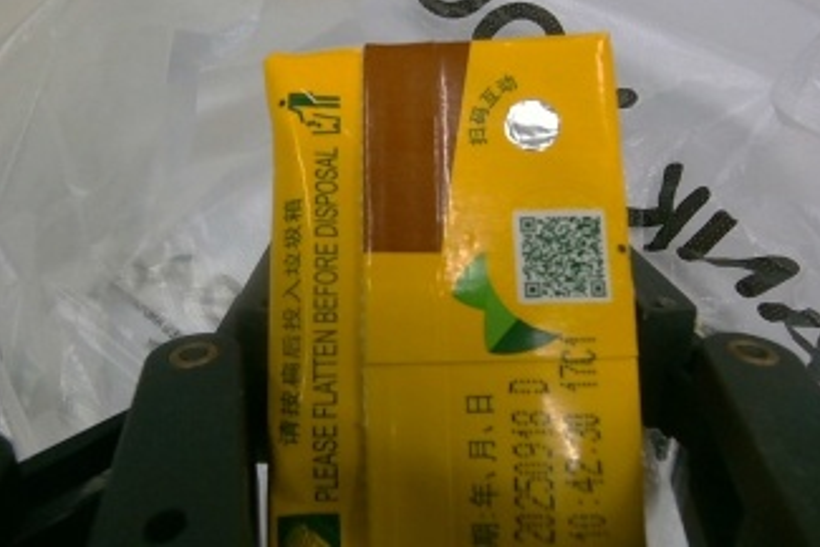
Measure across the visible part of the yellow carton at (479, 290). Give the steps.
Physical size ≈ 3.2 cm
Opposite edges: (274, 292), (633, 290)
Size in pixels = √((633 - 274)² + (292 - 290)²) = 359 px
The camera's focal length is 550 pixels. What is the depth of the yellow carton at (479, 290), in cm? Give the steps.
Depth = focal length · physical size / size in pixels = 550 · 3.2 / 359 = 4.9 cm
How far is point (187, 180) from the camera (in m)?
0.161
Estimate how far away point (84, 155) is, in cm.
14.4
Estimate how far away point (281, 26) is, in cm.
17.3
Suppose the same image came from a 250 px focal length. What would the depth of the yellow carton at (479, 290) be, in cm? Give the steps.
Depth = focal length · physical size / size in pixels = 250 · 3.2 / 359 = 2.2 cm
